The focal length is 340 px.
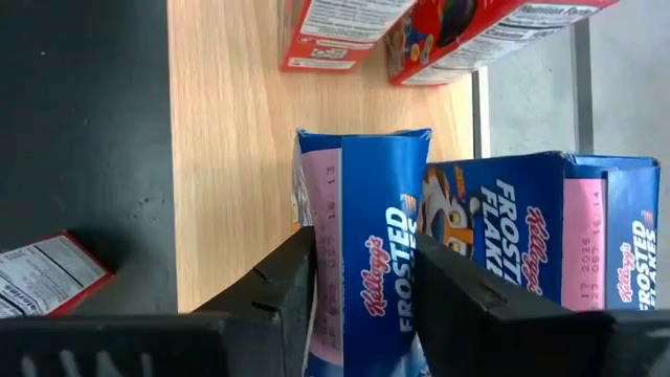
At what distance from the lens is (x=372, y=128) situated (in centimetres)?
22.1

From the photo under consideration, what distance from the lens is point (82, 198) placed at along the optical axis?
223 mm

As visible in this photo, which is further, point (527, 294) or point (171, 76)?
point (171, 76)

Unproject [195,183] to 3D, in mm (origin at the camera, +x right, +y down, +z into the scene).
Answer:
(-80, -2, 198)

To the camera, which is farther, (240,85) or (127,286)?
(127,286)

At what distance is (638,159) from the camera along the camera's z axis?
0.115 m

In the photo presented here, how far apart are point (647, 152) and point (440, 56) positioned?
1.786 m

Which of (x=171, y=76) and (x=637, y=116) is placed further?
(x=637, y=116)

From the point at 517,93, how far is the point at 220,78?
1344 millimetres

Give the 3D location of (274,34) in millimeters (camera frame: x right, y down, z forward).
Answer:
(-36, -93, 207)

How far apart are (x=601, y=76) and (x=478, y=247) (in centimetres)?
165.4

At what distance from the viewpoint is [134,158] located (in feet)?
0.755

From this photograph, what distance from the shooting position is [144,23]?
0.231 meters

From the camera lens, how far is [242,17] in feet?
0.664

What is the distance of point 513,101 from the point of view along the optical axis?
4.164 feet

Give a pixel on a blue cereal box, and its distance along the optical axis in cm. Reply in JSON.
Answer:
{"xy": [369, 209], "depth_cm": 8.6}

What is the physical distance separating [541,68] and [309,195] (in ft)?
4.985

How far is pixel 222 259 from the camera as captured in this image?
7.95 inches
